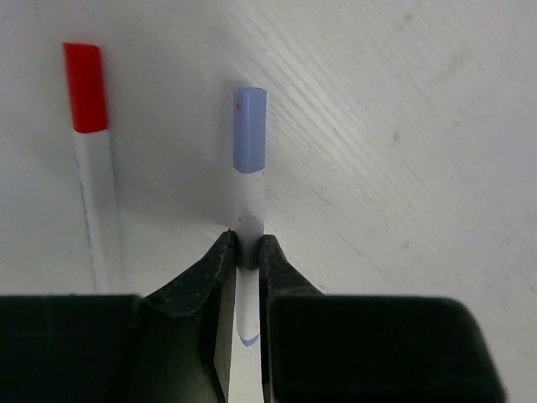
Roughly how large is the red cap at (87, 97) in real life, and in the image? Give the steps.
True size: about 3.1 cm
Edge pixels: (81, 43), (91, 132)
Size in pixels = sqrt((91 - 81)^2 + (132 - 43)^2) = 90 px
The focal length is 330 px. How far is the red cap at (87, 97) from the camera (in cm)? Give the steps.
Depth = focal length * true size / size in pixels = 330 * 3.1 / 90 = 11.4 cm
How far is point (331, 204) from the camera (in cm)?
16.5
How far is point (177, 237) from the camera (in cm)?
15.9
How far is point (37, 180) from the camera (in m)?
0.137
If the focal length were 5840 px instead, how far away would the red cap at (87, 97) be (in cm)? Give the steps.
Depth = focal length * true size / size in pixels = 5840 * 3.1 / 90 = 201.2 cm
